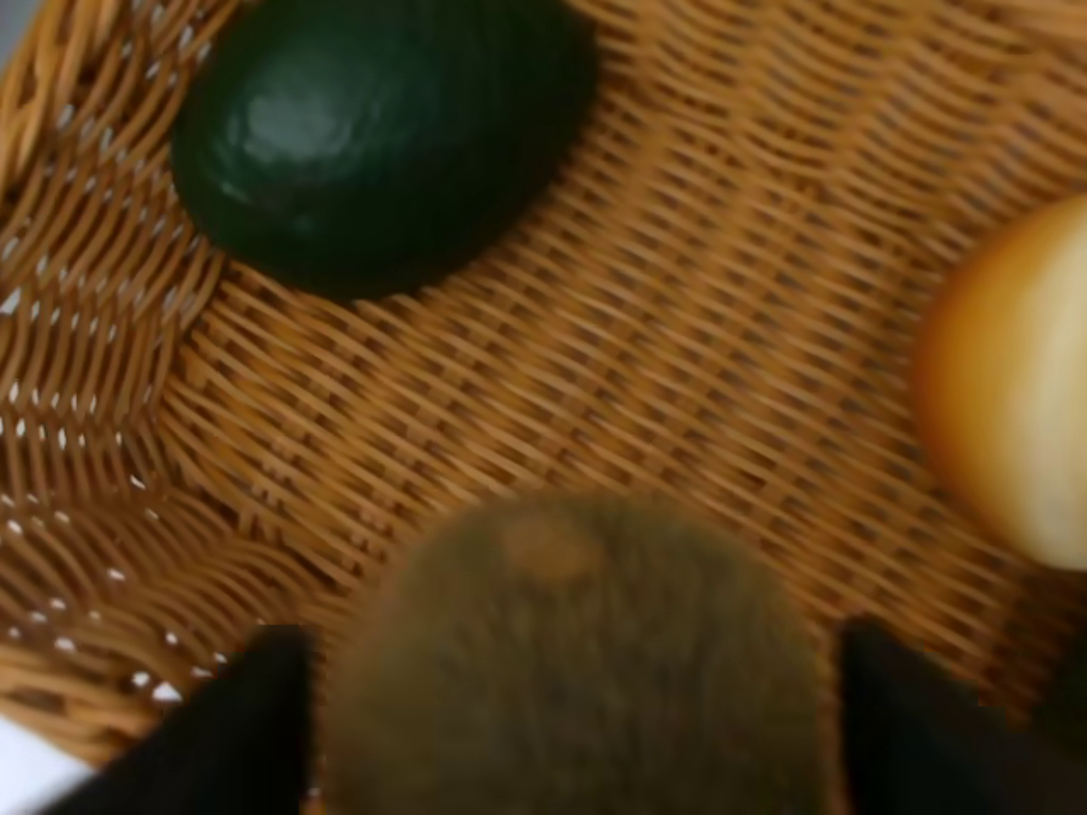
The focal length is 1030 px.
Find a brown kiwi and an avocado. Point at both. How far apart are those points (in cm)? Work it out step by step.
Brown kiwi: pixel (580, 671), depth ~ 10.4 cm
Avocado: pixel (381, 129), depth ~ 17.8 cm
Gap in the image plane ~ 8.1 cm
Depth gap = 17.8 - 10.4 = 7.4 cm
Distance = sqrt(gap in the image plane**2 + depth gap**2) = sqrt(8.1**2 + 7.4**2) = 11.0 cm
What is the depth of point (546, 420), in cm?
21.2
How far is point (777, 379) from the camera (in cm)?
20.8
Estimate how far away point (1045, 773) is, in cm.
9.0
